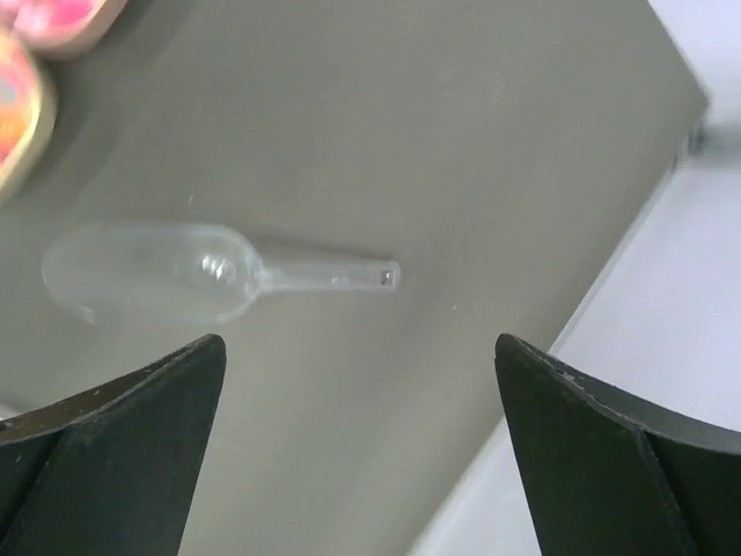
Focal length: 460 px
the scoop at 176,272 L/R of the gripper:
left
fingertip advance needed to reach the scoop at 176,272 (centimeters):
12.8
